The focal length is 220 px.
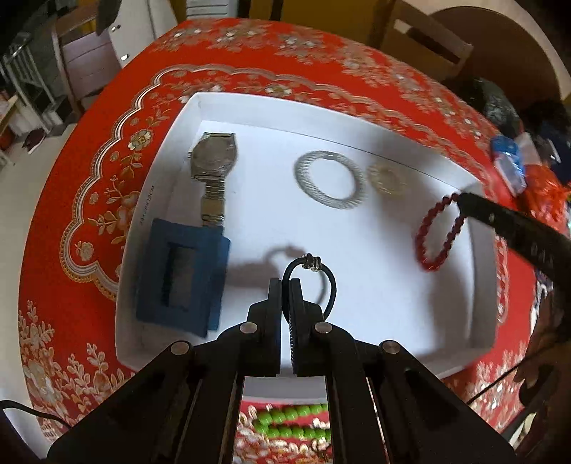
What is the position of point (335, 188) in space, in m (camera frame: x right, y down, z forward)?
(0.044, -0.037, 0.176)

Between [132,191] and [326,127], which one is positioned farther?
[326,127]

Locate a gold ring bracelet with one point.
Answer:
[387, 177]

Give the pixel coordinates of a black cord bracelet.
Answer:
(330, 282)

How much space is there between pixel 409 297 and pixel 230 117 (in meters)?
0.22

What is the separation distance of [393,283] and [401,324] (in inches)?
1.44

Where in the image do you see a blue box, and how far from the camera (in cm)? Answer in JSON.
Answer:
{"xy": [182, 282], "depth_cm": 11.9}

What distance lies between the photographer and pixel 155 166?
0.412 feet

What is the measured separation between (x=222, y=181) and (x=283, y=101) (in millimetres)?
83

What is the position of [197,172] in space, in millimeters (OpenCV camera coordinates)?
(-59, -43, 141)

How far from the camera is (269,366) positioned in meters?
0.07

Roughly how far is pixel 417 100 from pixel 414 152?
0.633 ft

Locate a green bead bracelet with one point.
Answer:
[293,423]

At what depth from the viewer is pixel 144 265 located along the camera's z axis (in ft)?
0.36

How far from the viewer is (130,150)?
0.16 m

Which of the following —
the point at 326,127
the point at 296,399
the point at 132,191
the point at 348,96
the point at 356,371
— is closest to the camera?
the point at 356,371

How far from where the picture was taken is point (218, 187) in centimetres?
15.8

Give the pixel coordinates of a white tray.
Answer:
(482, 286)

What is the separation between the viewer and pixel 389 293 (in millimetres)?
159

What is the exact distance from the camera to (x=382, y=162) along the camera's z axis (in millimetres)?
198

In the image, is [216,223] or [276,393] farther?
[216,223]

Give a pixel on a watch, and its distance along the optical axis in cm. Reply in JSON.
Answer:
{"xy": [213, 157], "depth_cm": 14.6}

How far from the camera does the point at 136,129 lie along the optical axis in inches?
6.58
